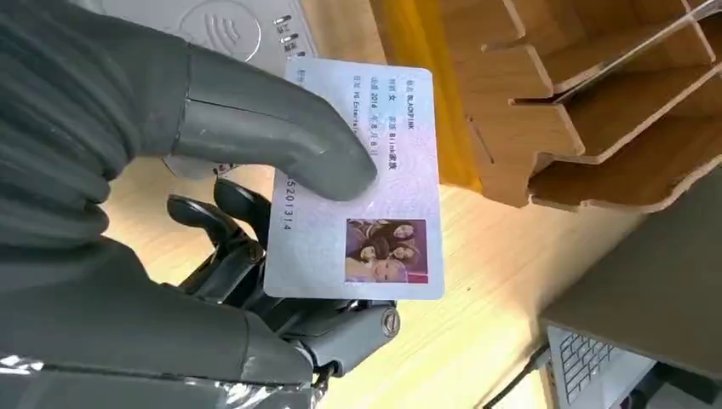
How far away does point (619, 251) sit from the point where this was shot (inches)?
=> 15.3 in.
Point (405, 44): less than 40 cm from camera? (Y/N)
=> Y.
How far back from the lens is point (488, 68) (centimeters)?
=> 17.1 cm.
